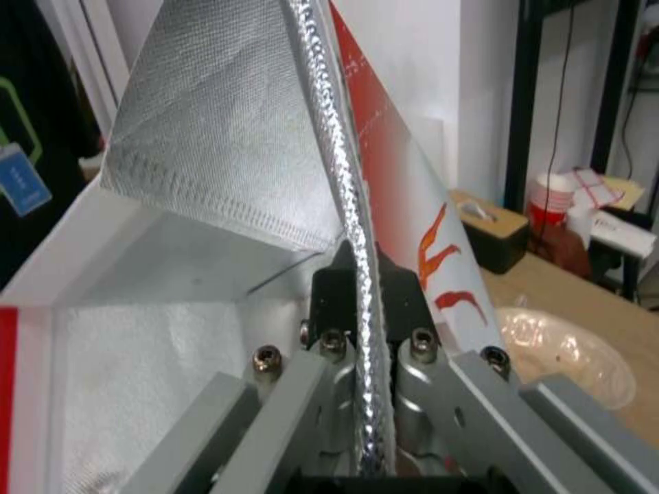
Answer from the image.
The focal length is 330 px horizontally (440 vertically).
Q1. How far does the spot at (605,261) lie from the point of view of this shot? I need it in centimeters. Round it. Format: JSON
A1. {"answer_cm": 100}

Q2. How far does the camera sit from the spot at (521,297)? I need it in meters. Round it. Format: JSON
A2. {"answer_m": 0.71}

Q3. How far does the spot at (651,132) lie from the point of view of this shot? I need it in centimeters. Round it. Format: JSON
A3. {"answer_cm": 131}

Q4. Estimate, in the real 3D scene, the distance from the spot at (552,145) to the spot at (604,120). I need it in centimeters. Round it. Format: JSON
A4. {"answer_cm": 22}

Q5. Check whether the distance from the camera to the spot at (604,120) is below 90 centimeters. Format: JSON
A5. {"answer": false}

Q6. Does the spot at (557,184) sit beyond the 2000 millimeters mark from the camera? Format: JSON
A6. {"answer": false}

